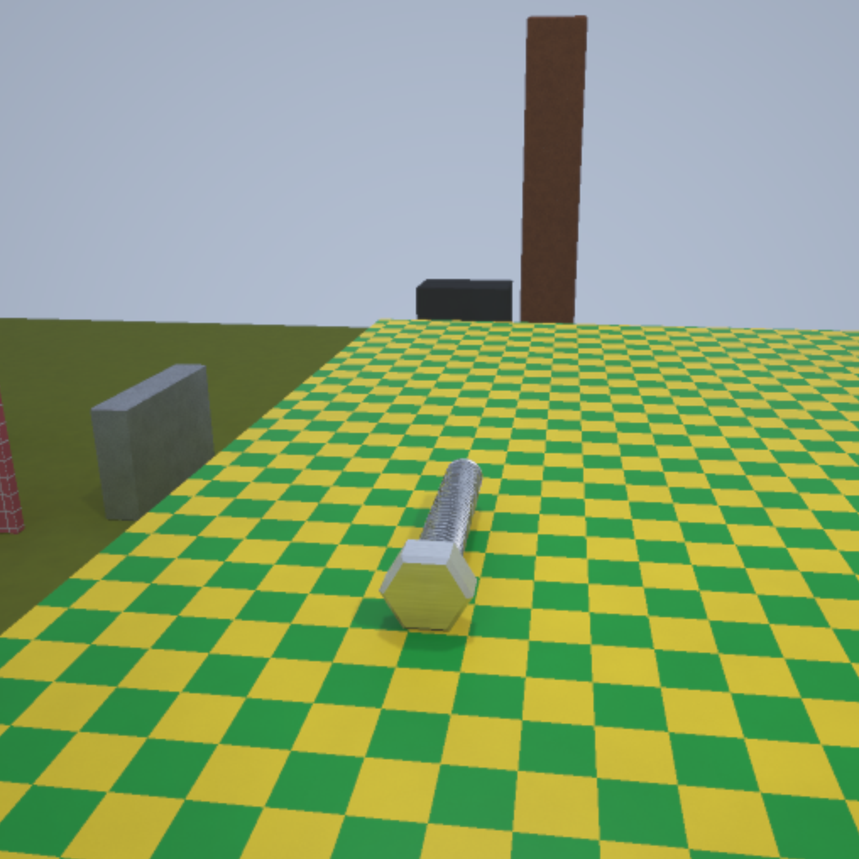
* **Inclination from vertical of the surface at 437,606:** 0 degrees
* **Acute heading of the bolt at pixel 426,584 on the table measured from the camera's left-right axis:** 81 degrees
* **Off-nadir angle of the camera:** 72 degrees
